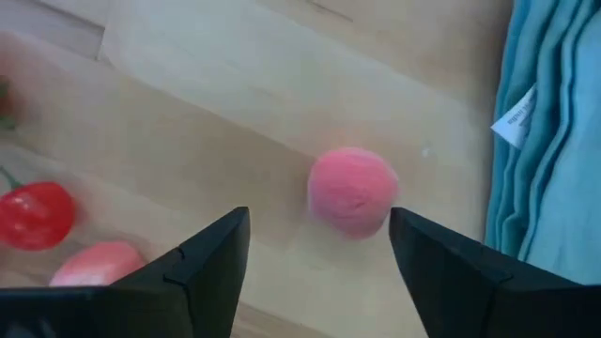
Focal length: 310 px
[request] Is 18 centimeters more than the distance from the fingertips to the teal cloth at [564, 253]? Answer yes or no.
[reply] Yes.
